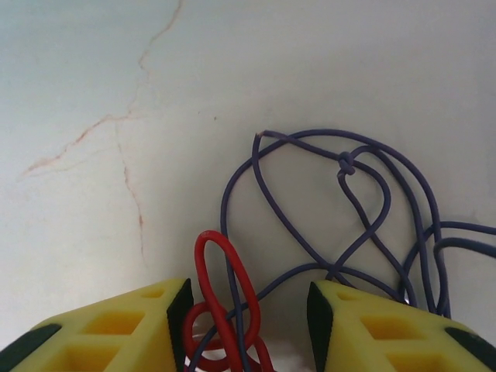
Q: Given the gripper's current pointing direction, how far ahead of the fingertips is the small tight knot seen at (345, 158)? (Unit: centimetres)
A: 1.5 centimetres
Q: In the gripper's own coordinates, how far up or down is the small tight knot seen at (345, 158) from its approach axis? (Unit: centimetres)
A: up by 3.9 centimetres
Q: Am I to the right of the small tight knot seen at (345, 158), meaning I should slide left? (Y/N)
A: N
